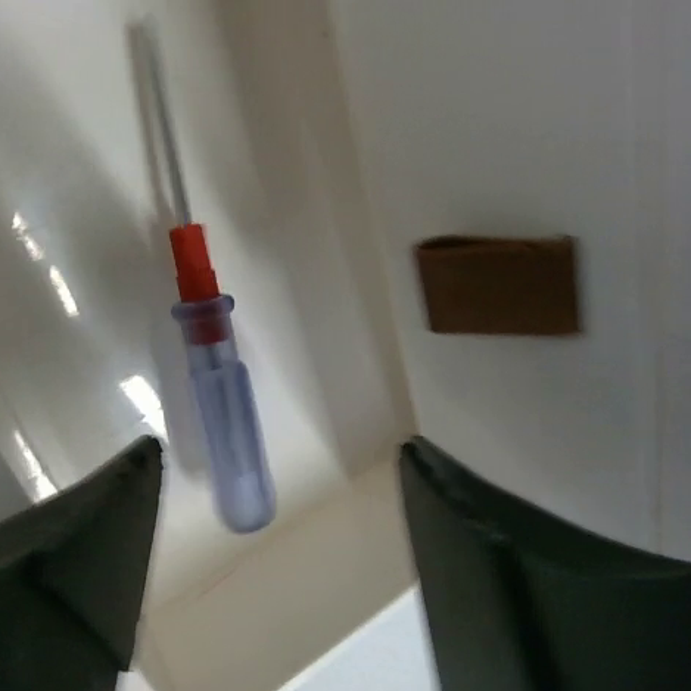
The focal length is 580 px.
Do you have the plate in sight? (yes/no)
no
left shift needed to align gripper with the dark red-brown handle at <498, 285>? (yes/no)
no
